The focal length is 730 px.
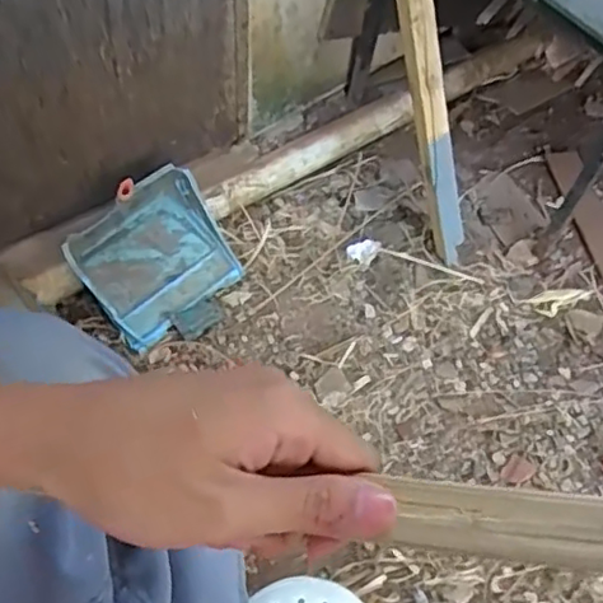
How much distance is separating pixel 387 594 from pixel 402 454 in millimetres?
246

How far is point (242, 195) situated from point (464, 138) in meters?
0.62

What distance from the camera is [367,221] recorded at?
163.6cm

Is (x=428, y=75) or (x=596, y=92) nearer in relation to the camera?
(x=428, y=75)

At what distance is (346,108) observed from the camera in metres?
1.82

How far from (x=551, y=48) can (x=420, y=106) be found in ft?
0.87

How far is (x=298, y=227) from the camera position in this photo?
5.251ft

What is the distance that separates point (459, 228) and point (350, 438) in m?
1.37

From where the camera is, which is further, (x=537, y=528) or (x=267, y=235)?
(x=267, y=235)

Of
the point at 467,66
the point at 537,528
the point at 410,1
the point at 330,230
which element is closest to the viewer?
the point at 537,528

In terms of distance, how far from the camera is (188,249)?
4.908ft

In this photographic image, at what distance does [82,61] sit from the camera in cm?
122.5

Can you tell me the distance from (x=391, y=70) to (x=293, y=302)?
70.0cm

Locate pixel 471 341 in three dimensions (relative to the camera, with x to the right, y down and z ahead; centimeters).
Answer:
(34.3, 8.1, 146.6)

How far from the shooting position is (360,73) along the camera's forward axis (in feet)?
5.79

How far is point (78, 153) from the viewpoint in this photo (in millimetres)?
1318

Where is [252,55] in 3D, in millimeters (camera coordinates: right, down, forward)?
(-97, -489, 1464)

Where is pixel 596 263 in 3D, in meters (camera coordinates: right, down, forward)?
(0.657, -0.083, 1.624)

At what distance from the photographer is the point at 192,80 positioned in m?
1.40

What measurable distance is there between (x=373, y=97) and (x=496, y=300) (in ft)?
2.09

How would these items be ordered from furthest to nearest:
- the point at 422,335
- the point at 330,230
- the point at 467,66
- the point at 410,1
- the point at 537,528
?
the point at 467,66
the point at 330,230
the point at 422,335
the point at 410,1
the point at 537,528

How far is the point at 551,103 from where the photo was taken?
1.92 meters
